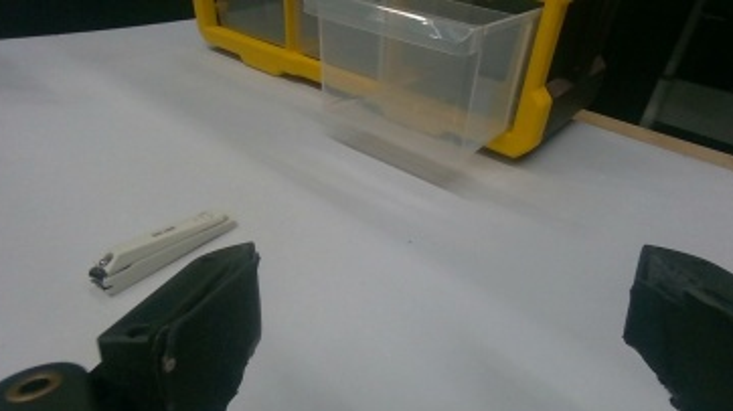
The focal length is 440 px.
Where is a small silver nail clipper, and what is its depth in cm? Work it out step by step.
Position in the image: (158, 248)
Endpoints: (93, 282), (223, 212)
Apparent size = sqrt((223 - 93)^2 + (282 - 212)^2) = 148 px
True size ≈ 6.8 cm
Depth = focal length * true size / apparent size = 440 * 6.8 / 148 = 20.2 cm
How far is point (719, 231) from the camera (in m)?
0.280
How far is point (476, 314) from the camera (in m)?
0.204
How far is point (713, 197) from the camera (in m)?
0.317
